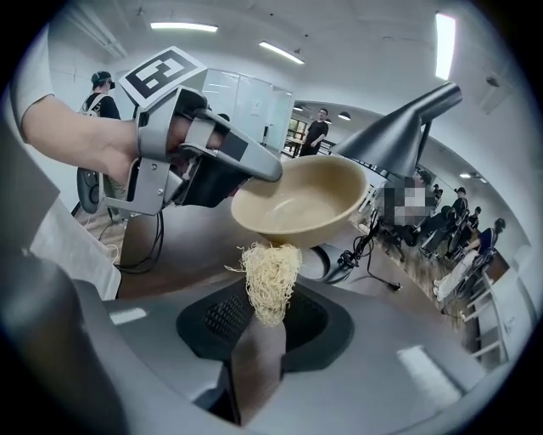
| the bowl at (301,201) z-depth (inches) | 5.7 |
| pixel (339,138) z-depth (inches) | 141.5 |
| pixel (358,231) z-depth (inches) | 19.5 |
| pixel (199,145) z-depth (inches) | 3.8 |
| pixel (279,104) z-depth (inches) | 136.1 |
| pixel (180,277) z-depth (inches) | 8.8 |
